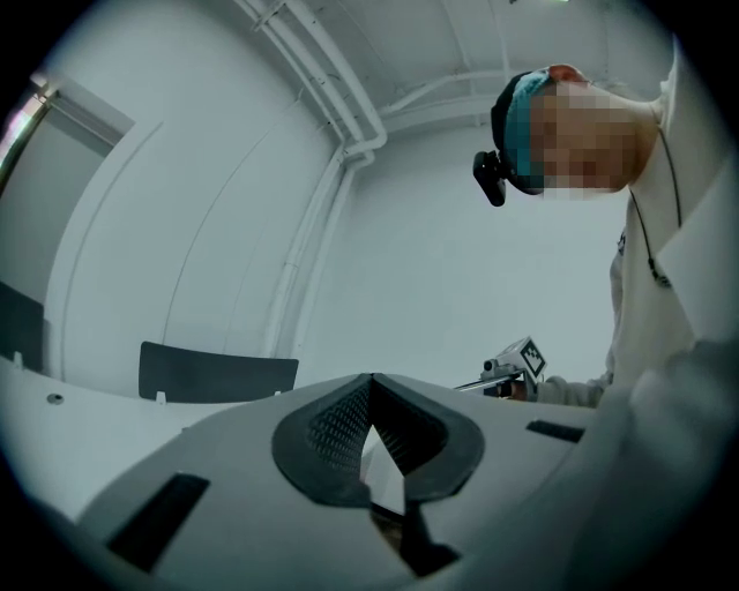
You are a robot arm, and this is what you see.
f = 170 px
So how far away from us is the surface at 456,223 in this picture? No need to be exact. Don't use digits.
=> One hundred twenty centimetres.
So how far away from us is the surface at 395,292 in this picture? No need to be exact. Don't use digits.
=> One hundred nineteen centimetres.
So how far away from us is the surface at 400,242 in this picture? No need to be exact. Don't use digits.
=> One hundred thirty-one centimetres.
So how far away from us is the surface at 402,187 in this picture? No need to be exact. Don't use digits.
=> One hundred fifty-one centimetres.
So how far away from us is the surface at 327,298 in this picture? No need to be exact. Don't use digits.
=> One hundred thirty-six centimetres.
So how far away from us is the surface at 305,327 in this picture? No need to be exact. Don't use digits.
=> One hundred eight centimetres.
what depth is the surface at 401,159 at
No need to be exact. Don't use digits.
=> One hundred sixty-eight centimetres.
